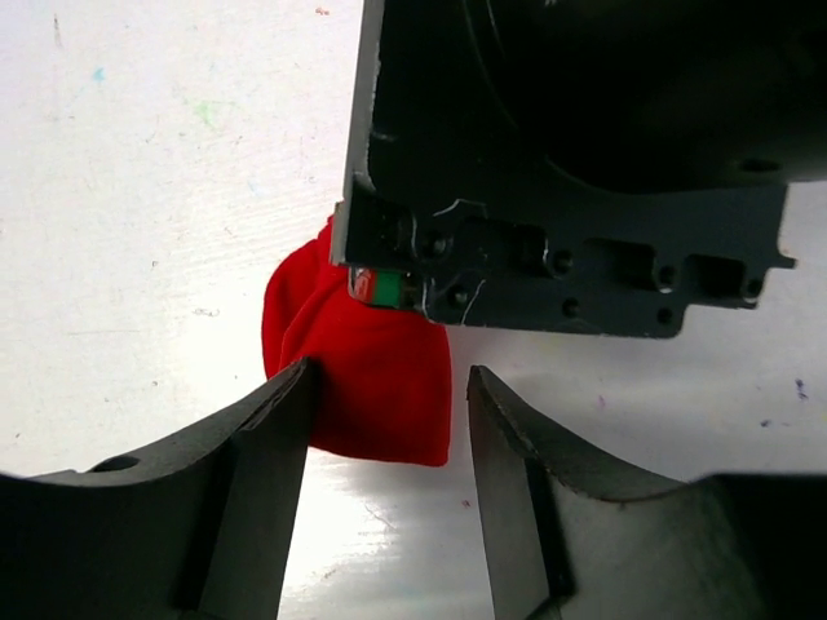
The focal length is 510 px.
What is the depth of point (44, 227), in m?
0.218
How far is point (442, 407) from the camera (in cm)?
15.6
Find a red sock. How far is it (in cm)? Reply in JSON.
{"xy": [383, 358], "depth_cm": 15.0}
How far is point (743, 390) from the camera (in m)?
0.166
